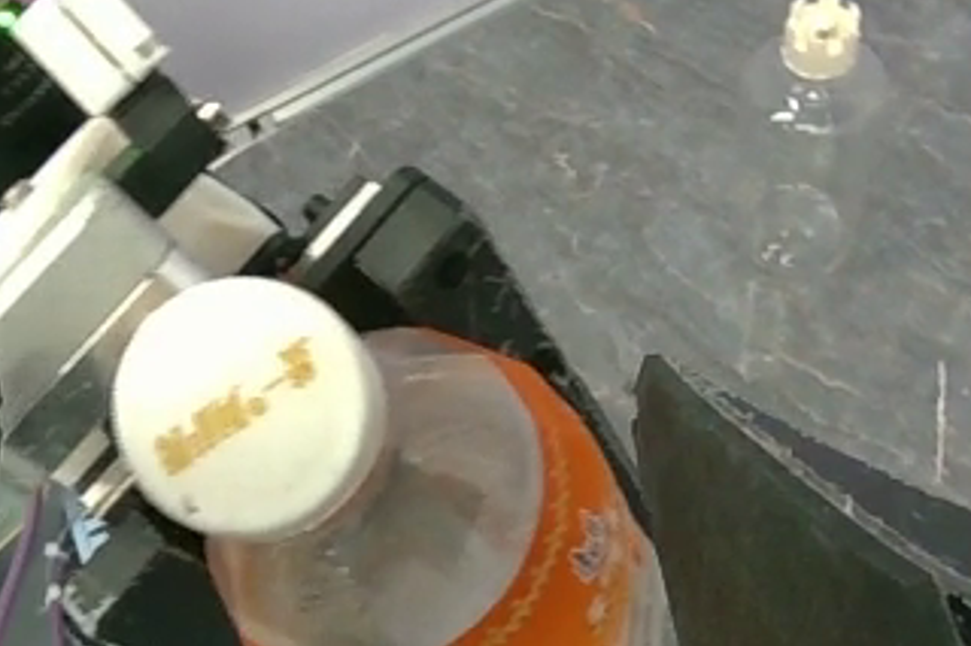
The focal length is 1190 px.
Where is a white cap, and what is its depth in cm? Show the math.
Pixel: (247, 383)
Endpoints: (151, 315), (338, 501)
Size in the image = sqrt((338 - 151)^2 + (501 - 315)^2) = 264 px
Real size: about 3.0 cm
Depth = focal length * real size / size in the image = 1190 * 3.0 / 264 = 13.5 cm
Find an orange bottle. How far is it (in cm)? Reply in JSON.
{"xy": [435, 571], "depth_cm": 15.1}
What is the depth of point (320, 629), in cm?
15.5
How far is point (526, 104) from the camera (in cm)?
78.0
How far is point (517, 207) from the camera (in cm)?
74.0
